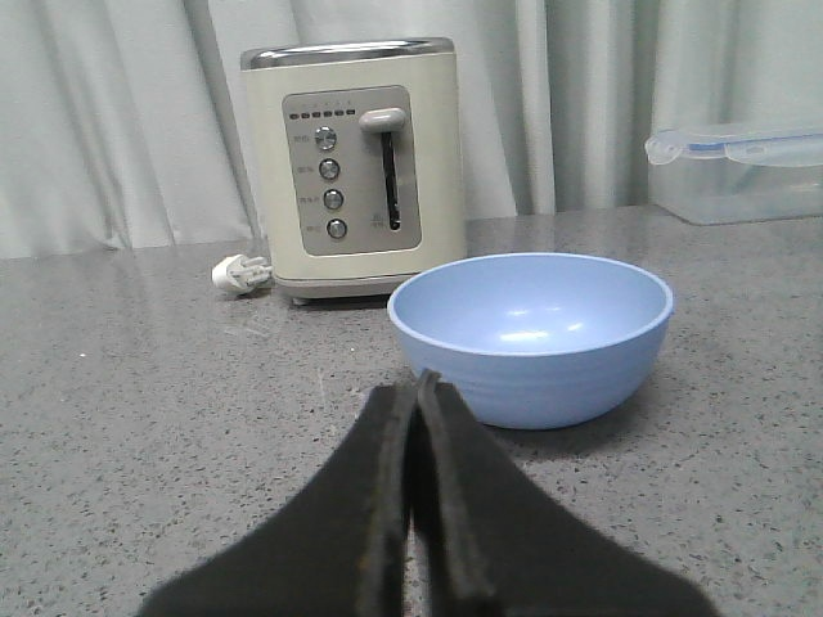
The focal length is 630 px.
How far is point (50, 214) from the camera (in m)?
0.70
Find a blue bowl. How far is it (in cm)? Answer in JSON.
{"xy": [544, 339], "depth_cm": 35.5}
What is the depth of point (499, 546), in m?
0.07
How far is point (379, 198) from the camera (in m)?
0.43
